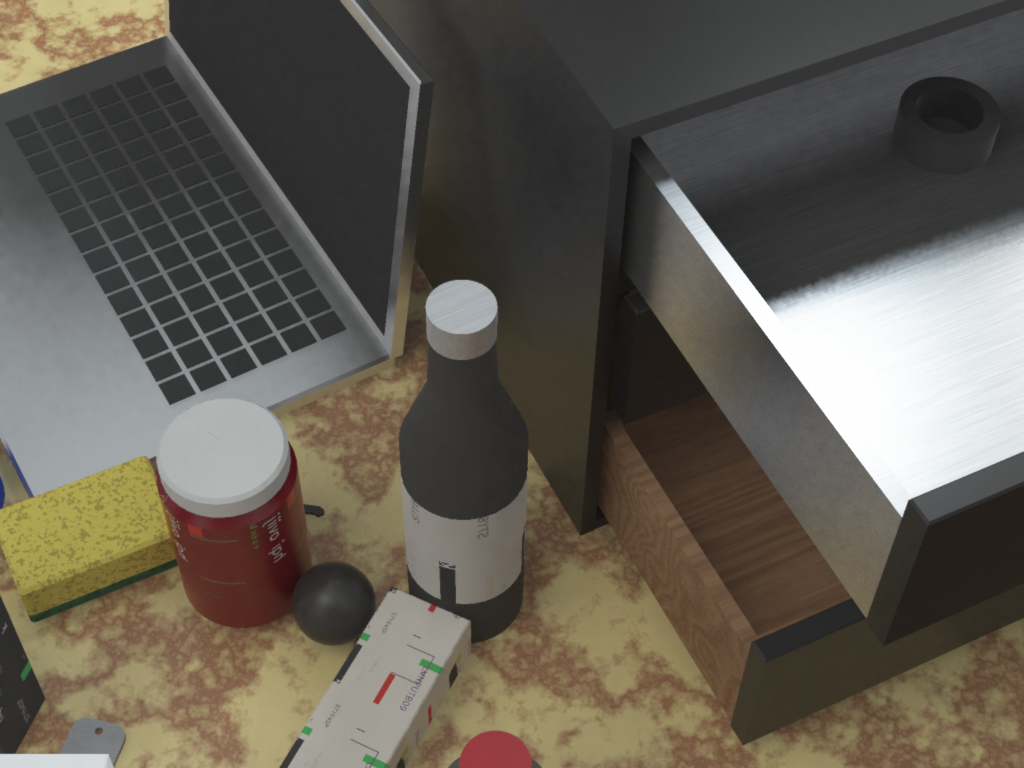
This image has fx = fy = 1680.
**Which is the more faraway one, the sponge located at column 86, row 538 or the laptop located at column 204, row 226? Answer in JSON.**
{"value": "laptop"}

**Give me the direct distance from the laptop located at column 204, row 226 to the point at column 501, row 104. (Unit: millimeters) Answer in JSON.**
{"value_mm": 305}

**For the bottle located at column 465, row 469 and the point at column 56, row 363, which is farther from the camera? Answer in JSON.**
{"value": "point at column 56, row 363"}

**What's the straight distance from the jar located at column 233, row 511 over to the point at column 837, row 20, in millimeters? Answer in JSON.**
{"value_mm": 351}

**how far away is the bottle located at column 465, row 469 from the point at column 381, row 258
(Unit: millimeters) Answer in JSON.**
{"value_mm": 217}

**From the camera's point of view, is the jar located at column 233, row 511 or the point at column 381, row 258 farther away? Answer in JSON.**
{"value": "point at column 381, row 258"}

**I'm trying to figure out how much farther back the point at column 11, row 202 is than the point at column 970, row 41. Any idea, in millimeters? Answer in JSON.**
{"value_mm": 187}

